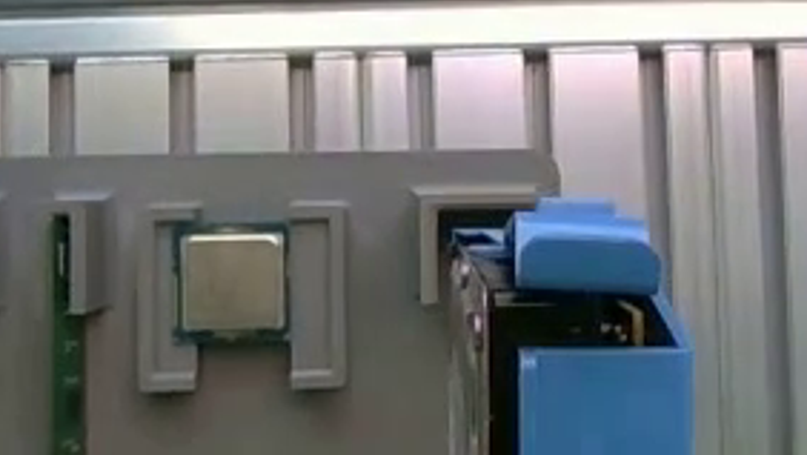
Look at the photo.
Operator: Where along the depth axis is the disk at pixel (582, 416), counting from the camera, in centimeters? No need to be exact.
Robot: 13 cm.
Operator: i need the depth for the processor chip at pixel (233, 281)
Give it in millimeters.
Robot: 353 mm.
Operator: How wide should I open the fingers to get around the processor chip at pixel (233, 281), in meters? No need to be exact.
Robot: 0.03 m.
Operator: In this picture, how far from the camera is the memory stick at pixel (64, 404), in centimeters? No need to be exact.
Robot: 34 cm.
